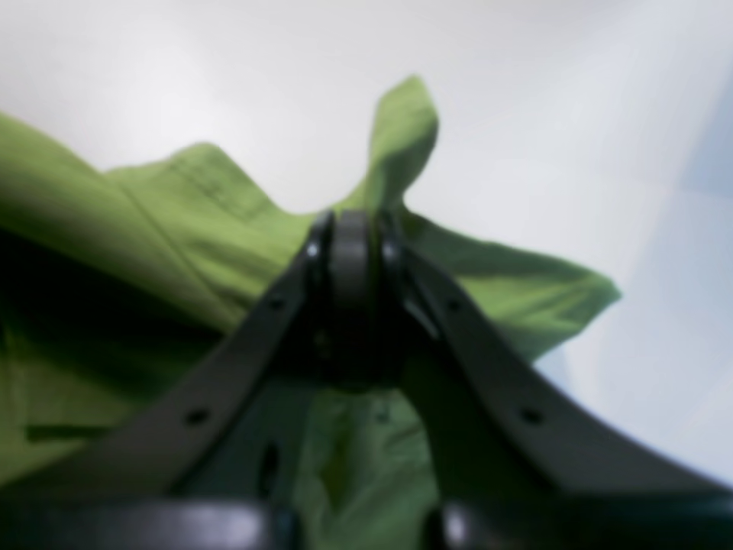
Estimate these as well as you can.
(1) What's the distance to pixel column 420, row 22 from the camera position? Answer in a sentence.
Solution: I'd estimate 26.8 centimetres.
(2) Given 10 centimetres, is pixel column 265, row 380 nearer the camera than that?
Solution: yep
(3) Identify the one closer to the camera: pixel column 587, row 137 or pixel column 298, row 117. Tell me briefly.
Solution: Looks like pixel column 298, row 117.
(4) Find which of pixel column 647, row 126 and pixel column 35, row 320 lies farther from the camera. Answer in a sentence.
Solution: That would be pixel column 647, row 126.
(5) Depth to pixel column 569, row 34, please. Tell me briefly.
Solution: 29.7 centimetres or so.
(6) Using depth, how far is pixel column 647, row 126 from pixel column 35, row 320? Answer in a sentence.
Solution: It's about 37.3 centimetres.
(7) Compute the norm of the vector from pixel column 420, row 22 to pixel column 265, row 380. Tell me briefly.
Solution: Around 27.4 centimetres.
